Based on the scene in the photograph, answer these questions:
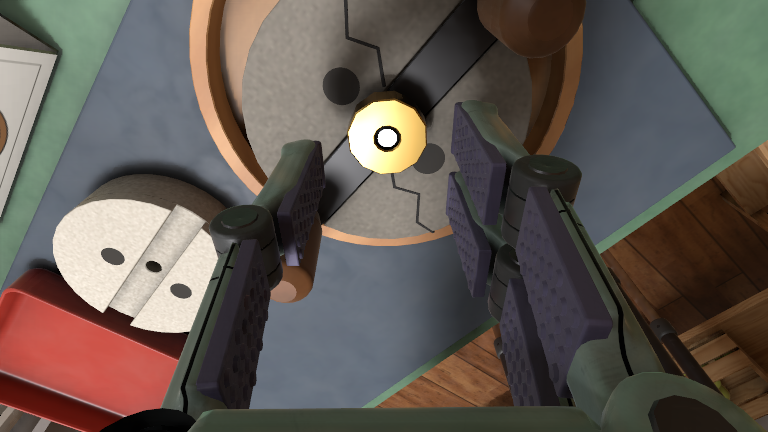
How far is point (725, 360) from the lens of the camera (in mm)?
1136

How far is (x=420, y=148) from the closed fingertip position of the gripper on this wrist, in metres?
0.044

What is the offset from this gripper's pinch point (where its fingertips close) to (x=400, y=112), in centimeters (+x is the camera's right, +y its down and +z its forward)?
(0.6, -3.2, 2.9)

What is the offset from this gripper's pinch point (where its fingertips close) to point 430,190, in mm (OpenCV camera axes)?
(22, -3, 68)

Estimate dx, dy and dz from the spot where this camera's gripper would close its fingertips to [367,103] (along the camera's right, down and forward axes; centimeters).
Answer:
(-0.8, -3.5, 2.8)

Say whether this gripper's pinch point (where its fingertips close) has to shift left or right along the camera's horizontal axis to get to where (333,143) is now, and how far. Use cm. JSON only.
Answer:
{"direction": "left", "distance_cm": 2.5}

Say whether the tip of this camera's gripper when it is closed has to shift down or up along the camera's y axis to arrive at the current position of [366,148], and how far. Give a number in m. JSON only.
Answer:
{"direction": "up", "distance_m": 0.019}

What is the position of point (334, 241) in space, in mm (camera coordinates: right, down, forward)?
(-40, 21, 322)

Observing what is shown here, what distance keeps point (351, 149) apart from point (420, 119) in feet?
0.103

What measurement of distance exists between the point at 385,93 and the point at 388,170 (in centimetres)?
3.2

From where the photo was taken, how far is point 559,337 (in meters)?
0.063

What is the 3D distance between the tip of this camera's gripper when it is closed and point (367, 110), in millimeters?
44

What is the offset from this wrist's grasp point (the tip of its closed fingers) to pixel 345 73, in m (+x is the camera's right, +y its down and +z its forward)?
(-0.017, -0.050, 0.037)

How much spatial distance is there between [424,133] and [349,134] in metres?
0.031

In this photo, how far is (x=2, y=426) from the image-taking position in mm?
1236

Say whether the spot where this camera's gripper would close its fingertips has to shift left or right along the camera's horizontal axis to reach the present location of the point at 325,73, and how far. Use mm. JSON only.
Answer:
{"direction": "left", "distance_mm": 26}

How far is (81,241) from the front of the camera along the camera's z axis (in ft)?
0.908

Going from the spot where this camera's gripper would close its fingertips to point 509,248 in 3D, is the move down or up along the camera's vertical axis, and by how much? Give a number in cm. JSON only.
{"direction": "down", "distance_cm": 1.9}

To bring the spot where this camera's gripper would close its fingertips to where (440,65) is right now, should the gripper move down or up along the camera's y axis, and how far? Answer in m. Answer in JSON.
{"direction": "up", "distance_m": 0.053}

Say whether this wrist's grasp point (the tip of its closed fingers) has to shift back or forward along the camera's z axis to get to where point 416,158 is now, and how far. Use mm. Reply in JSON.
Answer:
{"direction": "forward", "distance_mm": 40}
